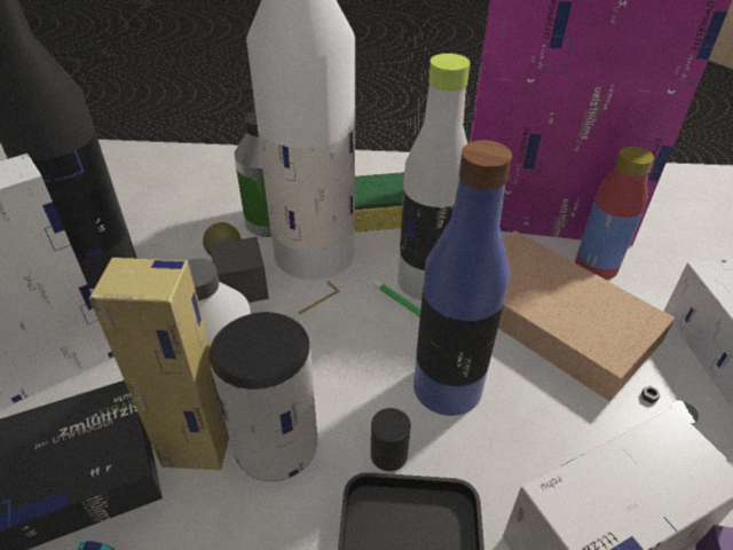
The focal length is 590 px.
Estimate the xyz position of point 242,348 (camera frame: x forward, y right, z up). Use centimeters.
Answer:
(38.5, -8.1, -4.8)

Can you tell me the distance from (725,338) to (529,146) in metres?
0.25

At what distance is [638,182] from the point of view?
1.789 feet

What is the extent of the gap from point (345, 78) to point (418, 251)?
16.7cm

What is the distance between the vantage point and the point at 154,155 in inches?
31.07

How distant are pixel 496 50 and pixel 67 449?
0.48m

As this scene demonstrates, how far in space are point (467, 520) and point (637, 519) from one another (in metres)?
0.12

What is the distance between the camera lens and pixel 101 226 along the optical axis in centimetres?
56.4

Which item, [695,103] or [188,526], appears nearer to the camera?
[188,526]

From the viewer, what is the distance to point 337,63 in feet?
1.55

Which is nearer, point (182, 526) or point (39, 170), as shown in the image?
point (182, 526)

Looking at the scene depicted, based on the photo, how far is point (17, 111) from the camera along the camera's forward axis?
47.2cm

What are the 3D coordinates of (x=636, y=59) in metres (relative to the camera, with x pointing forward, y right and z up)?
(0.526, 0.239, 0.191)

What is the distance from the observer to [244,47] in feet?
8.90

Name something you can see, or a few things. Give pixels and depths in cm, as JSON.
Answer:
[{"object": "bottle", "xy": [464, 288], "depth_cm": 39.8}, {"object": "block", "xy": [241, 267], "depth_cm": 55.7}, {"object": "box", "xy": [577, 317], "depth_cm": 53.2}]

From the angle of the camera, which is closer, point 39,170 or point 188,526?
point 188,526

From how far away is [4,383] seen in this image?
48.0cm

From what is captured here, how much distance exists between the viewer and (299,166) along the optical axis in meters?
0.52
